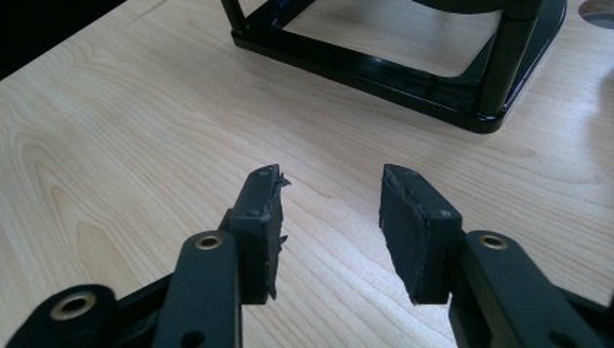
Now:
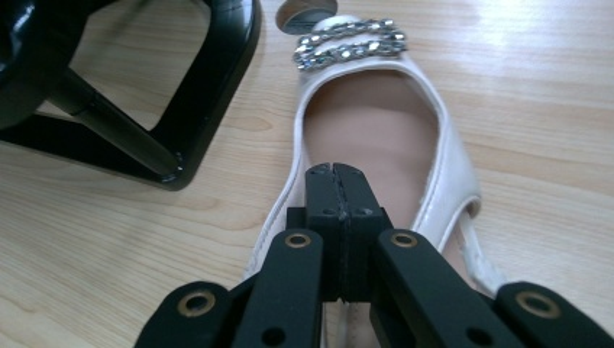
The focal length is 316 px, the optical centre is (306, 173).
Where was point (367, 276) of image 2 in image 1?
on the gripper
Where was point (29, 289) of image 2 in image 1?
[323, 178]
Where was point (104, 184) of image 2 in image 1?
[394, 112]
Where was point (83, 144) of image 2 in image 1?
[379, 73]
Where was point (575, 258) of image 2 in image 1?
out of view
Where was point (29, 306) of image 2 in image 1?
[325, 192]
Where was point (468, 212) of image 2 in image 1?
out of view
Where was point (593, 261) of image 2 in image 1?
out of view
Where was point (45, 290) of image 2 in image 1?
[340, 183]
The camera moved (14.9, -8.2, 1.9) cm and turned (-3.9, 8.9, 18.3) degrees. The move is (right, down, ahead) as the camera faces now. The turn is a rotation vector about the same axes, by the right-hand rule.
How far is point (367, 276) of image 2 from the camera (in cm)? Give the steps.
Match in image 1: it moves with the camera, so can't triangulate
Depth by eye ≈ 8.4 cm
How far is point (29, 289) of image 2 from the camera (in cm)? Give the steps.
Match in image 1: (323, 178)
Lens distortion: small
Corrected for the turn = (323, 178) rotated by (3.9, -8.9, -18.3) degrees = (272, 159)
Disparity in x = 272 - 29 = 243 px
Pixels from centre = 272 - 306 = -34 px
Depth = (focal length * move right - pixels from centre * move ahead) / disparity = (316 * 14.9 - (-34) * 1.9) / 243 = (4708.4 - (-64.6)) / 243 = 4773 / 243 = 19.6 cm
